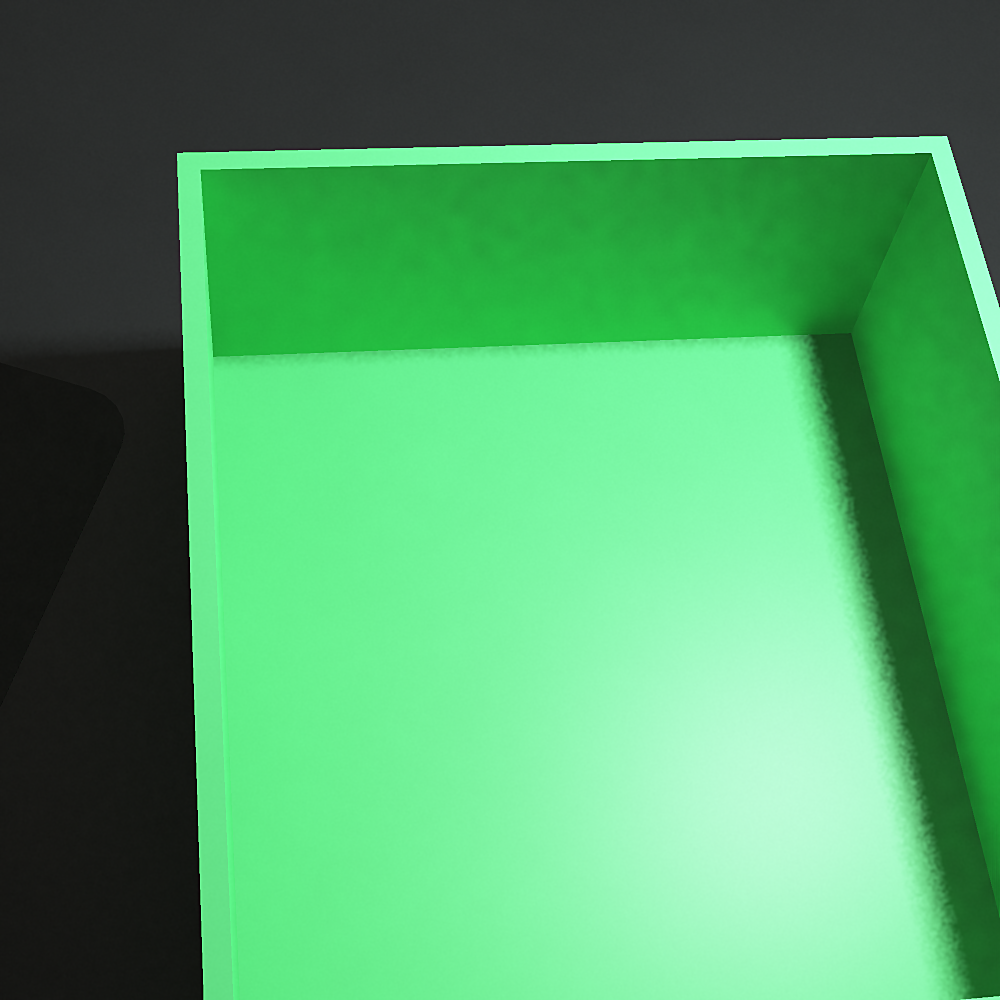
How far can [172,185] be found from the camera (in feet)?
1.933

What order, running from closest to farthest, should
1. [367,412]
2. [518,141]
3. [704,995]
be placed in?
[704,995]
[367,412]
[518,141]

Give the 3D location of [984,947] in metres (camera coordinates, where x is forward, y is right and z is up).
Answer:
(0.482, 0.128, -0.118)

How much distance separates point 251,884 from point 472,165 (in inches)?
7.82

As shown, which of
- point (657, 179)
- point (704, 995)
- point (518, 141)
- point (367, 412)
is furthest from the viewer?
point (518, 141)

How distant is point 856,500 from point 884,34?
200mm

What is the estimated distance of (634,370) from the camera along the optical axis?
0.566 meters

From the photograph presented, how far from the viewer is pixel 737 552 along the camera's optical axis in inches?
21.11

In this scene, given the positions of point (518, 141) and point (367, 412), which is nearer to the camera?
point (367, 412)

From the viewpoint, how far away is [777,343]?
0.577 m

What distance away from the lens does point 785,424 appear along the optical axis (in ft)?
1.841

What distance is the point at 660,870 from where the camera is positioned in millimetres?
484

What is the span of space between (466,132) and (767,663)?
213mm

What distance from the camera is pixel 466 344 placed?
1.847ft

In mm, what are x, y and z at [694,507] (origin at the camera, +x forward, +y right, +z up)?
(543, 58, -2)

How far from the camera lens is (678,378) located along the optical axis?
566 millimetres

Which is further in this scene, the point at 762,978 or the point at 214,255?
the point at 214,255

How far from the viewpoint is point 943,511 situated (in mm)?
512

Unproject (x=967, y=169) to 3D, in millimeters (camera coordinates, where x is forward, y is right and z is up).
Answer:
(626, 160, 113)

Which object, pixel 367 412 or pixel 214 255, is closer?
pixel 214 255

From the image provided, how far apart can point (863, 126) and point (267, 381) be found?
232 mm

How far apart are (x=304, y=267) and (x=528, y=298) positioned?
69 mm

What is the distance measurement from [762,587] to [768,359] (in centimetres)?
8.2
